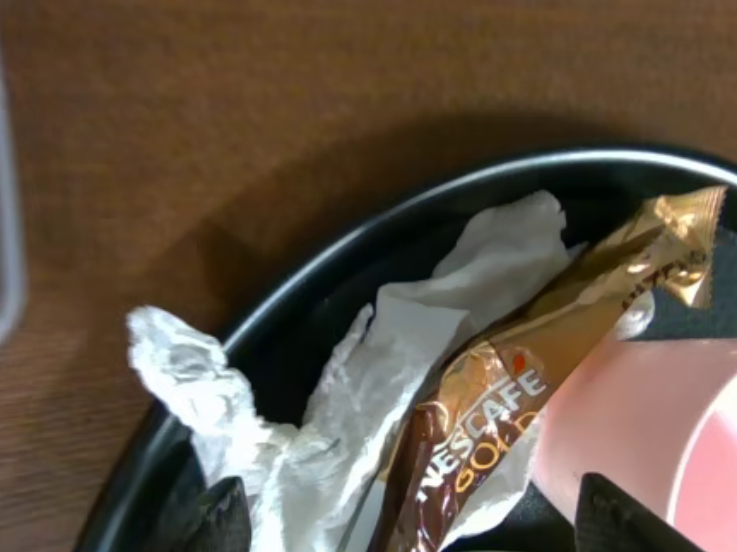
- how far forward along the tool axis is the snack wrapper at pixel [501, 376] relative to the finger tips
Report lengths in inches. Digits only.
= 2.1
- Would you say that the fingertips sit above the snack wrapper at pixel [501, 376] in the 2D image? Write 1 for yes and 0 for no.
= 0
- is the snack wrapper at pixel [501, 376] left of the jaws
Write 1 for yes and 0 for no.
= 0
